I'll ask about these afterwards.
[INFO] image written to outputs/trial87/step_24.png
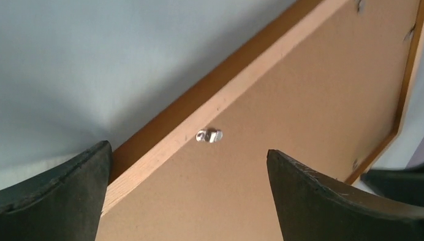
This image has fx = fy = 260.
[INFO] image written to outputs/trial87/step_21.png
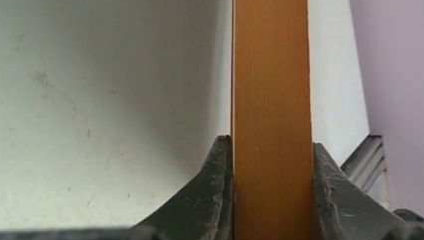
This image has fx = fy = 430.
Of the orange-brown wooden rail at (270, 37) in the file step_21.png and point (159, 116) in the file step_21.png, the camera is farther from point (159, 116) in the file step_21.png.
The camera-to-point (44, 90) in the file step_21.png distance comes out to 31 cm.
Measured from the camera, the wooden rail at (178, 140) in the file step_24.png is 15 cm away.
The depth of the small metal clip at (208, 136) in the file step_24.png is 18 cm.
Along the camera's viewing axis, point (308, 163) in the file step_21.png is 10 cm out.
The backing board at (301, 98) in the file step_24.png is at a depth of 24 cm.
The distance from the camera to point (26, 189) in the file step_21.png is 30 cm.
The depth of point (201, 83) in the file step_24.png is 16 cm.
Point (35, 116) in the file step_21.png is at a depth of 30 cm.
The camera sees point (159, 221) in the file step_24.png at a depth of 18 cm.
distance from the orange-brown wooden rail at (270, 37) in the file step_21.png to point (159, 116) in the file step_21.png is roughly 29 cm
